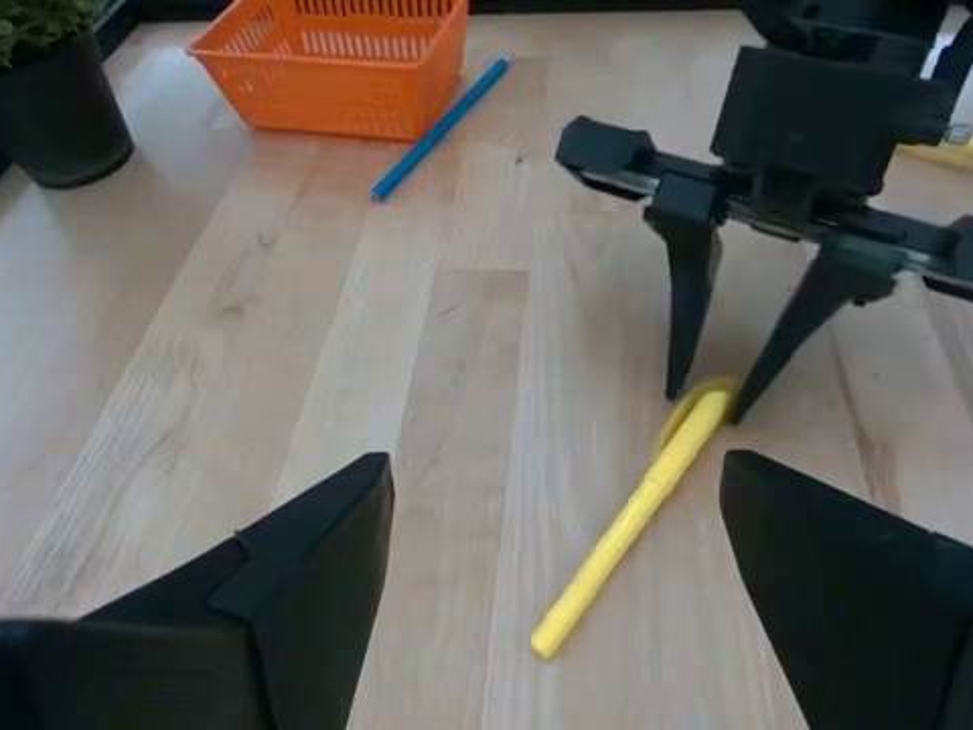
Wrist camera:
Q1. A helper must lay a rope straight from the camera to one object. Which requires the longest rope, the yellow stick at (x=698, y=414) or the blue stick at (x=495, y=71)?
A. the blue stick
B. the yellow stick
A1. A

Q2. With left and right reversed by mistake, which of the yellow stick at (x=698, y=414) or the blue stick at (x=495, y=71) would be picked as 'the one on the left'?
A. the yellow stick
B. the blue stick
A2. A

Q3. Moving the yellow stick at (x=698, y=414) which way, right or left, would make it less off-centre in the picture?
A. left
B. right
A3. A

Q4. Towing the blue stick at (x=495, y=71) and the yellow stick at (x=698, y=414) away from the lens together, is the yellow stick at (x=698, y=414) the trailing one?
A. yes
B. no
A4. A

